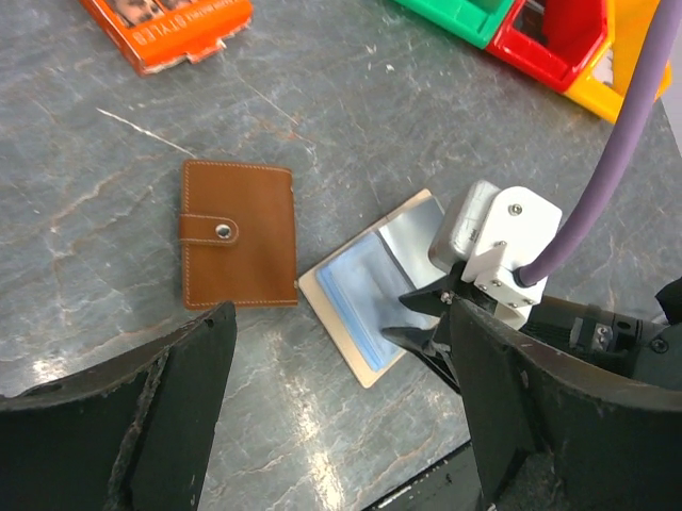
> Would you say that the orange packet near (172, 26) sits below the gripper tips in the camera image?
No.
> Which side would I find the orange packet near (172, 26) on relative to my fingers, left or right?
Left, judging by the image.
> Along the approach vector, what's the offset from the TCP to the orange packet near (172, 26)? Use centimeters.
Around 22.6 centimeters to go.
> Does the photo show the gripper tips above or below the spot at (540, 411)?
The gripper tips appear above the spot at (540, 411) in the photo.
